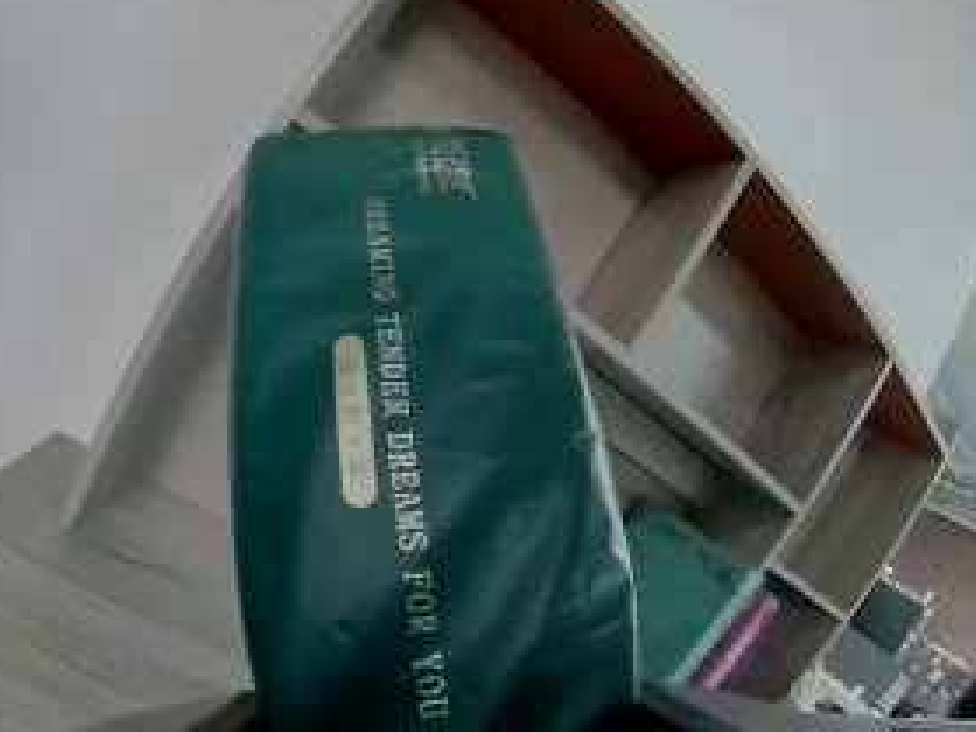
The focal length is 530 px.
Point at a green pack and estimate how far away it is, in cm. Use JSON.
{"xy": [439, 621], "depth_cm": 9.4}
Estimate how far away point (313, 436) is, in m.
0.10
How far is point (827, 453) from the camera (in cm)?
51.6
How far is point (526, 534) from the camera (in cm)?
10.1
